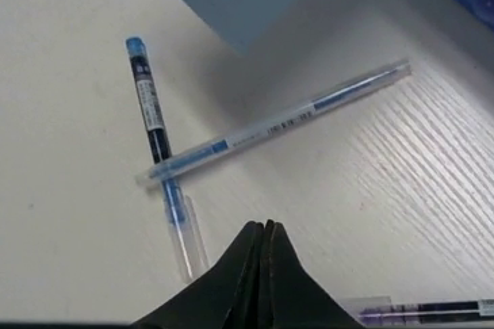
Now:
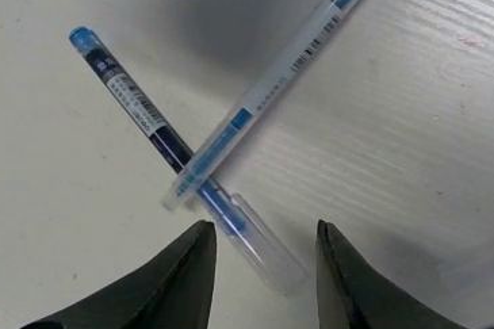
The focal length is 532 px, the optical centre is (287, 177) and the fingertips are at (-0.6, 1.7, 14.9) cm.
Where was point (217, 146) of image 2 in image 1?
[194, 157]
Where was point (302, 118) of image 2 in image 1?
[259, 167]
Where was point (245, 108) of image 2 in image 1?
[226, 141]
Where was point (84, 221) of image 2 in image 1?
[63, 167]
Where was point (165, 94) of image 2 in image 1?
[173, 107]
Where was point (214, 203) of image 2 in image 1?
[170, 196]
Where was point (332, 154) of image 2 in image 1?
[266, 199]
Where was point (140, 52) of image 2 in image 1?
[170, 72]
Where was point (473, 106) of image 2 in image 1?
[368, 207]
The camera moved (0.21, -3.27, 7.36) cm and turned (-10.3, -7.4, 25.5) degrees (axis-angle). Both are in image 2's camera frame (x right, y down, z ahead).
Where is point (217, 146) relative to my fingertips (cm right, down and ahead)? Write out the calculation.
In image 1: (194, 157)
Lens distortion: small
Without the rotation = (194, 157) rotated by (10.3, 7.4, -25.5) degrees = (240, 91)
Shift in y = 91 - 146 = -55 px
Pixels from centre = 91 - 177 = -86 px
Depth = (focal length · move down - pixels from centre · move ahead) / shift = (532 · (-3.27) - (-86) · 7.36) / (-55) = (-1739.64 - (-632.96)) / (-55) = -1106.68 / (-55) = 20.1 cm
Right of the camera = (x - centre x) · depth / focal length = (217 - 287) · 20.1 / 532 = -2.6 cm
Down from the camera = (y - centre y) · depth / focal length = (146 - 177) · 20.1 / 532 = -1.2 cm
Offset = (right, down, depth) - fingertips = (-2.6, -1.2, 20.1) - (-0.6, 1.7, 14.9) = (-2.0, -2.9, 5.2) cm
Between the fingers? no
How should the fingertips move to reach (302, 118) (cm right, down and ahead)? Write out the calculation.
In image 1: (259, 167)
Lens distortion: small
Without the rotation = (259, 167) rotated by (10.3, 7.4, -25.5) degrees = (303, 71)
Shift in y = 71 - 118 = -47 px
Pixels from centre = 71 - 177 = -106 px
Depth = (focal length · move down - pixels from centre · move ahead) / shift = (532 · (-3.27) - (-106) · 7.36) / (-47) = (-1739.64 - (-780.16)) / (-47) = -959.48 / (-47) = 20.4 cm
Right of the camera = (x - centre x) · depth / focal length = (302 - 287) · 20.4 / 532 = 0.6 cm
Down from the camera = (y - centre y) · depth / focal length = (118 - 177) · 20.4 / 532 = -2.3 cm
Offset = (right, down, depth) - fingertips = (0.6, -2.3, 20.4) - (-0.6, 1.7, 14.9) = (1.2, -4.0, 5.5) cm
Between the fingers? no
